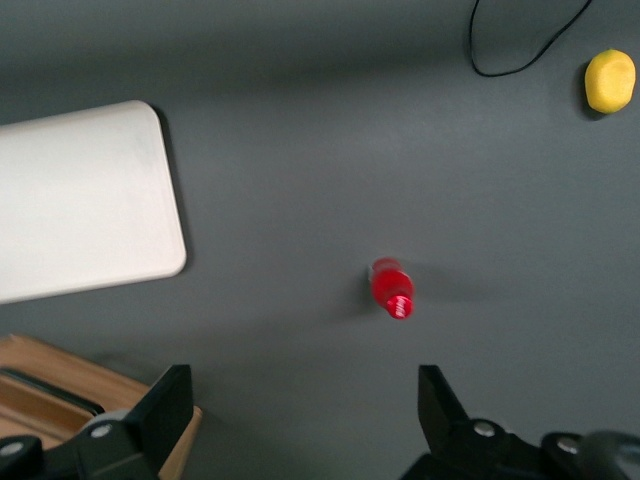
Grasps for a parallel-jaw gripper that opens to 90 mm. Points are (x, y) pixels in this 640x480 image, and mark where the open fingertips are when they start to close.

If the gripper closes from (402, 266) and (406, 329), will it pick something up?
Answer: Yes

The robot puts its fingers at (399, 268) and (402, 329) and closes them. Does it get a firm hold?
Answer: Yes

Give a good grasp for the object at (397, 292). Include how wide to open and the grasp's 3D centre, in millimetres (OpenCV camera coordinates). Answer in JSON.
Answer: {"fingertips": [[374, 307], [420, 289]], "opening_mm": 56, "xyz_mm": [82, 66, 434]}

